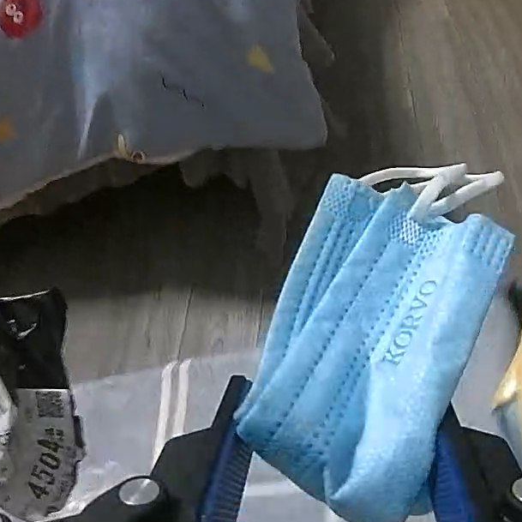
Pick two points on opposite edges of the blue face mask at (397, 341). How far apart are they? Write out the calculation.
Physical size ≈ 4.4 cm
Endpoints: (278, 302), (465, 364)
Apparent size = √((465 - 278)² + (364 - 302)²) = 197 px
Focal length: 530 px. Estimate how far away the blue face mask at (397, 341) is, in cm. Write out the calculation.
Distance from the camera = focal length · physical size / apparent size = 530 · 4.4 / 197 = 11.8 cm
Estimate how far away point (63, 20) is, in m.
0.525
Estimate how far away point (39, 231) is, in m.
0.989
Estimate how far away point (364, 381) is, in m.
0.106
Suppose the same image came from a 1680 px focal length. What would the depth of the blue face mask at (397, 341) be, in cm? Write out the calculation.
Distance from the camera = focal length · physical size / apparent size = 1680 · 4.4 / 197 = 37.5 cm
